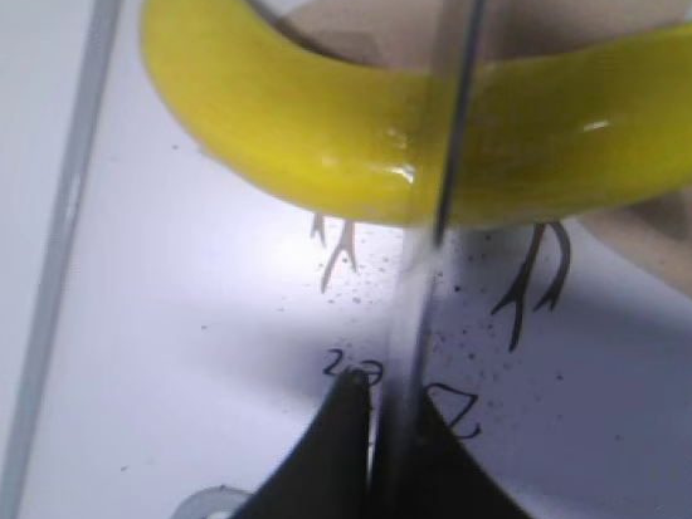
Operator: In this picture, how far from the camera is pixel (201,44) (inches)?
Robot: ~5.4in.
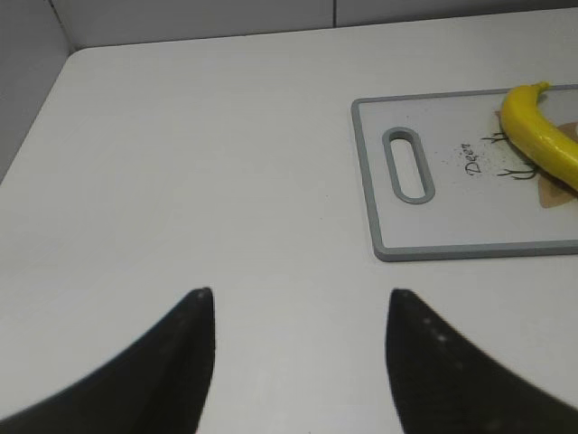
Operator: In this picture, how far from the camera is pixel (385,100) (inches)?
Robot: ~20.8in.
